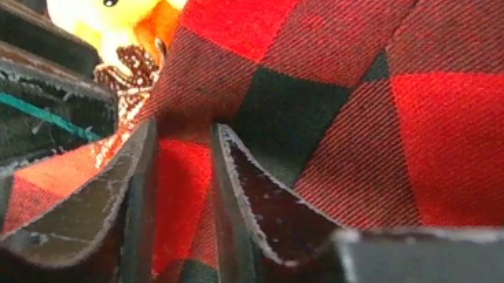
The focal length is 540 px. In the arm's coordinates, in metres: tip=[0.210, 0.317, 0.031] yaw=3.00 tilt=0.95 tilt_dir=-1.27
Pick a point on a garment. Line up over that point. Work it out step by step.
Garment: at (405, 29)
Going straight down, the gripper lands at: (184, 136)
Gap right in the image ≈ 0.057 m
Gap up in the image ≈ 0.029 m
Image right, in the arm's axes = (cos(yaw), sin(yaw)) = (cos(3.00), sin(3.00)) = (-0.990, 0.141)
Image up, in the arm's axes = (-sin(yaw), cos(yaw)) = (-0.141, -0.990)
Move = gap right * image right + gap up * image up = 0.057 * (-0.990, 0.141) + 0.029 * (-0.141, -0.990) = (-0.061, -0.021) m
Goal = tip + move = (0.210, 0.317) + (-0.061, -0.021) = (0.149, 0.296) m
Length of the move = sqrt((-0.061)^2 + (-0.021)^2) = 0.065 m
Lined up already (within 0.02 m)? 0.065 >= 0.02, so no
